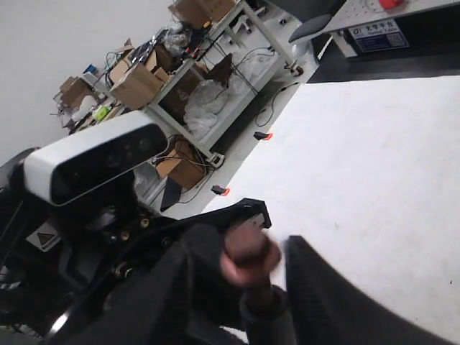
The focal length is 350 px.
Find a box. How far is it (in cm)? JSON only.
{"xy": [185, 172], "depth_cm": 263.8}
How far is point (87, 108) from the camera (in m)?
2.865
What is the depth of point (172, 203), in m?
2.760
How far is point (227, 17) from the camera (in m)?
2.093
